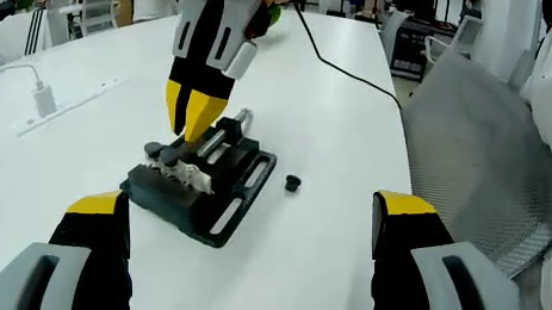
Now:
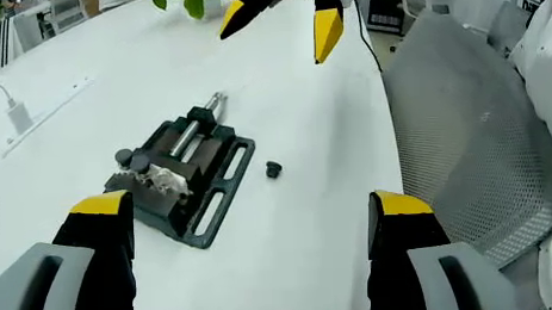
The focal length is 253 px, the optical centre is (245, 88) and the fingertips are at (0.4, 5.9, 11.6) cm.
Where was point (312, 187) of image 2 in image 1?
[328, 202]
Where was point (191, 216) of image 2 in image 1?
[209, 214]
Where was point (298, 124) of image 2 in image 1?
[319, 146]
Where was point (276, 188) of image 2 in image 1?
[294, 200]
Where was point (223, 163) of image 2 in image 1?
[245, 172]
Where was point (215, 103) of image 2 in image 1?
[243, 116]
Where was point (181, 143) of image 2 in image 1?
[208, 147]
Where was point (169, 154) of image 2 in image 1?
[196, 154]
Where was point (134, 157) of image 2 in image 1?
[162, 151]
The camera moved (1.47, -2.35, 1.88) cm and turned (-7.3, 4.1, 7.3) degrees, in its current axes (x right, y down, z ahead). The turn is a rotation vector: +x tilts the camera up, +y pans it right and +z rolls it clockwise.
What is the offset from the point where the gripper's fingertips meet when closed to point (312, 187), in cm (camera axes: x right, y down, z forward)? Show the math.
Match in image 1: (328, 202)
Lens distortion: too large to triangulate
Depth ≈ 25.0 cm
Right of the camera ≈ 7.2 cm
Down from the camera ≈ 10.6 cm
From the fingertips = (right, down, depth) - fingertips = (7.2, 10.6, 25.0) - (0.4, 5.9, 11.6) = (6.8, 4.7, 13.4) cm
If I closed now, would that point be between the fingertips? no
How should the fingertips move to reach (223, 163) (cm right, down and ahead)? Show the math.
Match in image 1: (245, 172)
Lens distortion: small
Without the rotation = (245, 172) rotated by (7.3, -4.1, -7.3) degrees = (236, 138)
Disparity in y = 138 - 163 = -25 px
Pixels from centre = 138 - 88 = 50 px
Depth = (focal length × move down - pixels from centre × move ahead) / disparity = (253 × (-2.35) - 50 × 1.88) / (-25) = (-594.55 - 94) / (-25) = -688.55 / (-25) = 27.5 cm
Right of the camera ≈ -2.5 cm
Down from the camera ≈ 8.5 cm
From the fingertips = (right, down, depth) - fingertips = (-2.5, 8.5, 27.5) - (0.4, 5.9, 11.6) = (-2.9, 2.6, 15.9) cm
If I closed now, would that point be between the fingertips? no
